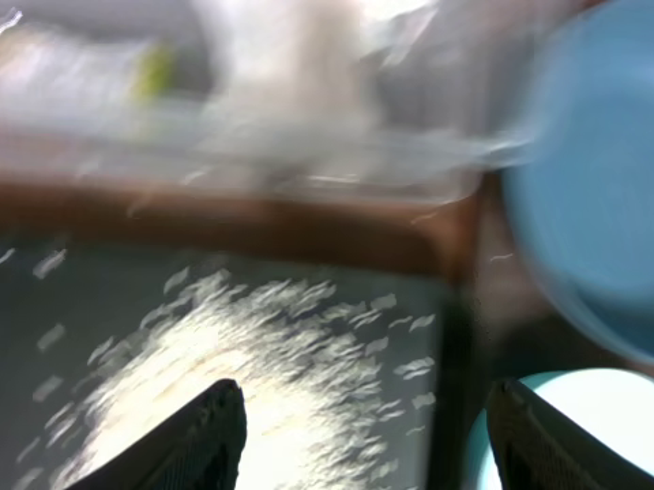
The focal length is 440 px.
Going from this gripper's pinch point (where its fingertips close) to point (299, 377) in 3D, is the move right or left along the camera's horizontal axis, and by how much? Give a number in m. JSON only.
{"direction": "left", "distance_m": 0.021}

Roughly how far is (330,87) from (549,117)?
0.137 meters

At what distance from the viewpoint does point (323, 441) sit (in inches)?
9.32

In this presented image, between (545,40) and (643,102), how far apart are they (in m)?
0.076

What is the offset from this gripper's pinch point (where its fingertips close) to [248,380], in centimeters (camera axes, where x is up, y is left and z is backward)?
(-3.7, 4.7, -14.0)

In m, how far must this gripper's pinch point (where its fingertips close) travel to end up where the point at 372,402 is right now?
0.157

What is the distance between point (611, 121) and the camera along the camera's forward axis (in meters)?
0.264

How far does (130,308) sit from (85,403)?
0.166 ft

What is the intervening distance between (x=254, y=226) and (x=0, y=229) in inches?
4.86

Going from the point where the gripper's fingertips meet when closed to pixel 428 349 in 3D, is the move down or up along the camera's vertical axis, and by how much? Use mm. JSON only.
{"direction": "down", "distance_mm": 25}

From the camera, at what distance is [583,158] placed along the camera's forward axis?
261 millimetres

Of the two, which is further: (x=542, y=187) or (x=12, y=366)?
(x=542, y=187)

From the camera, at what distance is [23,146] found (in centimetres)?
23.5

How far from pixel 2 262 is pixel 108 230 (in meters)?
0.050

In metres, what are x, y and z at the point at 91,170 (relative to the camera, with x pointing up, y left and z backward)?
(0.038, 0.120, -0.237)

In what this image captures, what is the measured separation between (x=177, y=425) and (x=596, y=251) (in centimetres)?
26.6

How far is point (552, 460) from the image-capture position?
0.208 ft

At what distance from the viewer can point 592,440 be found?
0.063m

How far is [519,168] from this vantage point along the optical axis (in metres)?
0.257

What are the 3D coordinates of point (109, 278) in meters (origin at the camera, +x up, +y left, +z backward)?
(-0.017, 0.110, -0.233)

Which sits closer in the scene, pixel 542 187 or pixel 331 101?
pixel 331 101

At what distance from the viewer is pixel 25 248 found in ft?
0.755

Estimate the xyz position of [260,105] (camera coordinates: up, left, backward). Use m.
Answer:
(0.070, 0.033, -0.226)

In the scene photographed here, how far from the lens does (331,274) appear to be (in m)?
0.243
